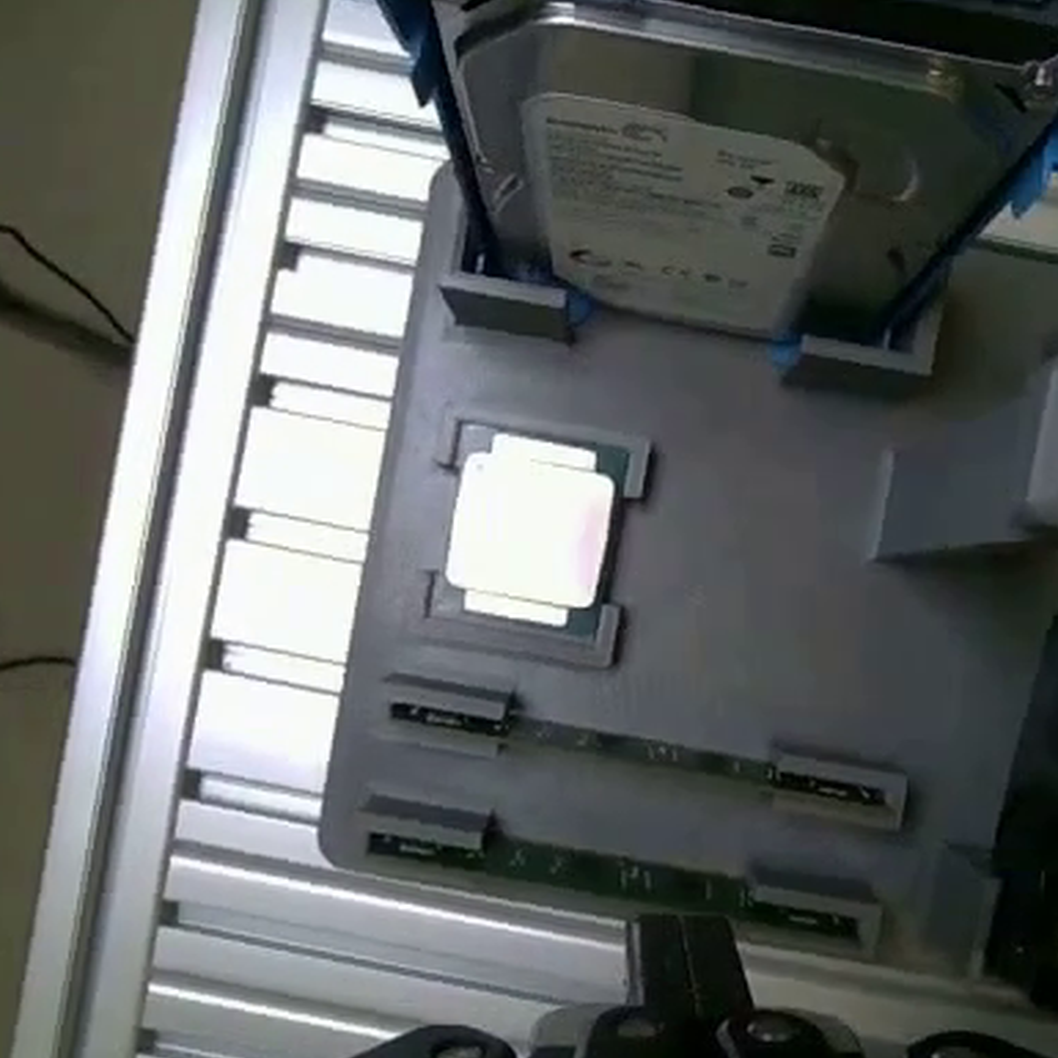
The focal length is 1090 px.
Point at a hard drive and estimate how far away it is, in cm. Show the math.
Position in the image: (757, 155)
Opposite edges: (463, 155), (1029, 155)
Size in pixels = 1029 − 463 = 566 px
Physical size ≈ 10.9 cm
Distance = focal length × physical size ÷ size in pixels = 1090 × 10.9 ÷ 566 = 21.0 cm
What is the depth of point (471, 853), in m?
0.297
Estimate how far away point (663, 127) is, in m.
0.189
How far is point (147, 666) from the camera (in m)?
0.328
